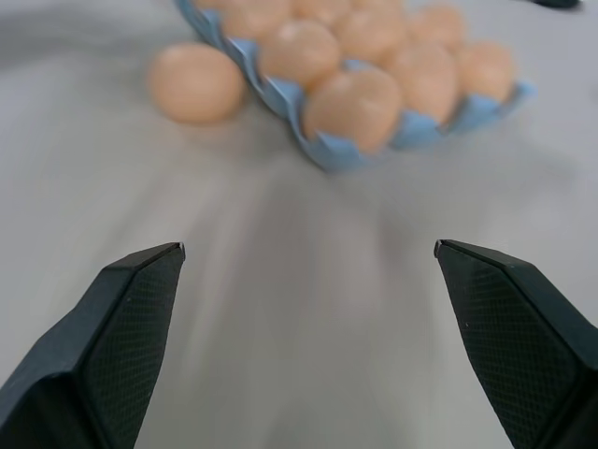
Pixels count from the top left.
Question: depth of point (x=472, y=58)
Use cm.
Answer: ~19.8 cm

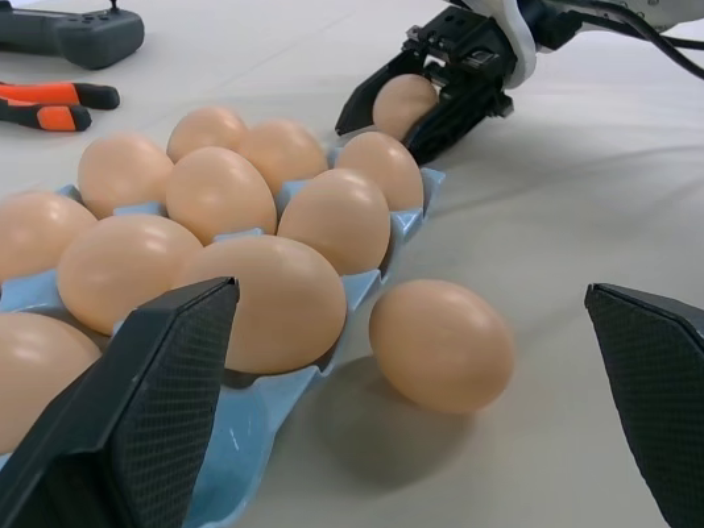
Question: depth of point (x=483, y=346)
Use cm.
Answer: ~15.9 cm

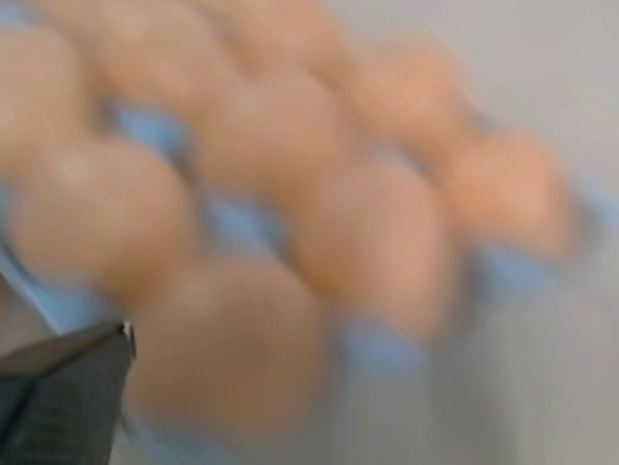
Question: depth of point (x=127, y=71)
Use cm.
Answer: ~23.2 cm

